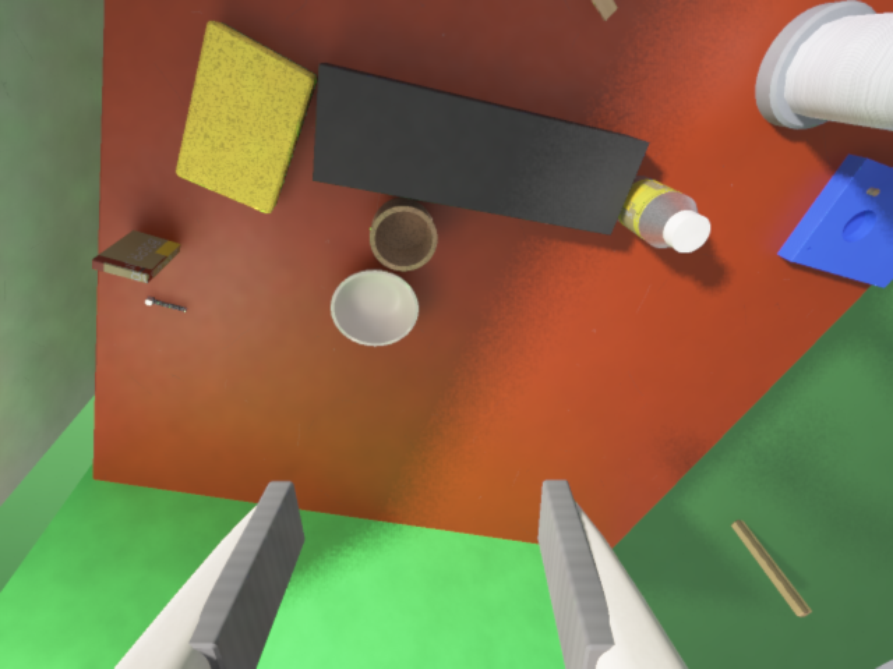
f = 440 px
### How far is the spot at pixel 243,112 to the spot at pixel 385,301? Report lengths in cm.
19.8

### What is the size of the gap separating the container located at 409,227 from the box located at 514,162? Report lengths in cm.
0.7

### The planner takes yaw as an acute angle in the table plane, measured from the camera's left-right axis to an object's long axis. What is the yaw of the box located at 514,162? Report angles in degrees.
12

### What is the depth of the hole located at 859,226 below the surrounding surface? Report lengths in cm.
1.2

